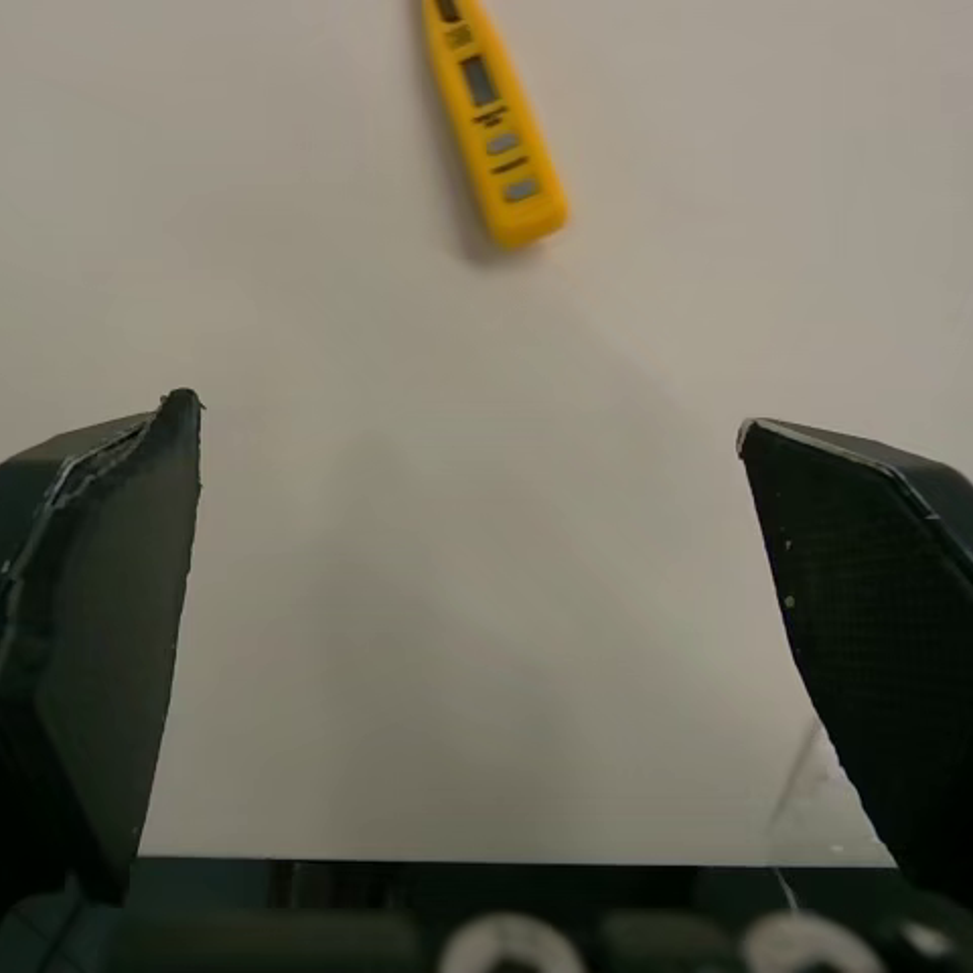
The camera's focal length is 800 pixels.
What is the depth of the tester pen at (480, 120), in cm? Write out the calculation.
Actual span ≈ 1.8 cm
Endpoints: (453, 131), (527, 102)
Span in pixels = sqrt((527 - 453)^2 + (131 - 102)^2) = 79 px
Distance from the camera = focal length * actual span / span in pixels = 800 * 1.8 / 79 = 18.2 cm
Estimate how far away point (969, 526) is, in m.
0.064
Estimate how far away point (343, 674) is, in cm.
14.3
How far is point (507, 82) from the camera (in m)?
0.185
